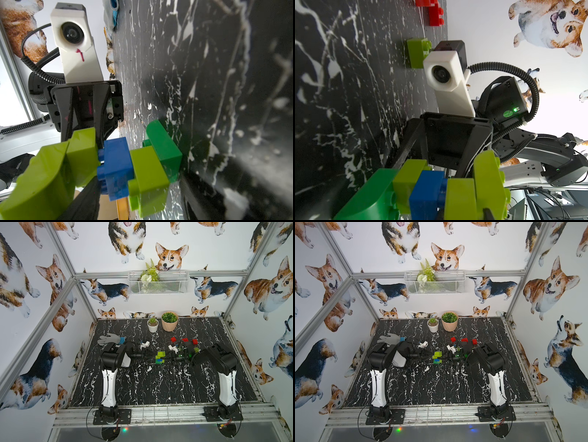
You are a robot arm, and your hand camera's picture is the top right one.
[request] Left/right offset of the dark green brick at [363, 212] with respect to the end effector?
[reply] Looks like 6.0cm left.
